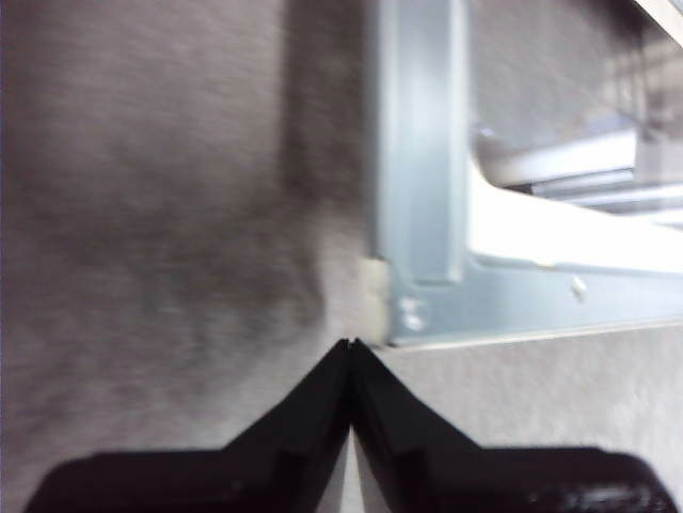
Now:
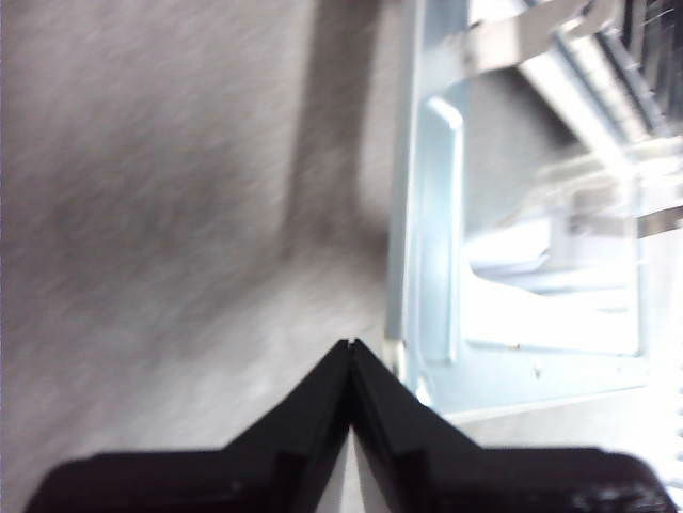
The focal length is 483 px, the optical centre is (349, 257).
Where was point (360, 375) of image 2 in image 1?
on the gripper
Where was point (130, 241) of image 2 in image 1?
[156, 171]
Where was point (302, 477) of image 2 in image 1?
on the gripper
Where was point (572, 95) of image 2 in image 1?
out of view
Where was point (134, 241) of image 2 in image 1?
[160, 171]
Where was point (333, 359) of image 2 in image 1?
on the gripper
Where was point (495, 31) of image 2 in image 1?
out of view
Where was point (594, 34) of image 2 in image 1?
out of view
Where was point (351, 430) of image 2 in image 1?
on the gripper
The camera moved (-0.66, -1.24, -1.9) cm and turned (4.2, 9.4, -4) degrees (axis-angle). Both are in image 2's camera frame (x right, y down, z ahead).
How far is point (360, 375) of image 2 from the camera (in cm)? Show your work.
Match in image 1: it moves with the camera, so can't triangulate
Depth by eye ≈ 10.6 cm
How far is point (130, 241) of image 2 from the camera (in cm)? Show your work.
Match in image 1: (156, 171)
Lens distortion: small
Corrected for the turn = (156, 171) rotated by (-4.2, -9.4, 4) degrees = (66, 185)
Shift in x = 66 - 130 = -64 px
Pixels from centre = 66 - 349 = -283 px
Depth = (focal length · move right - pixels from centre · move ahead) / shift = (483 · (-0.66) - (-283) · (-1.9)) / (-64) = (-318.78 - 537.7) / (-64) = -856.48 / (-64) = 13.4 cm
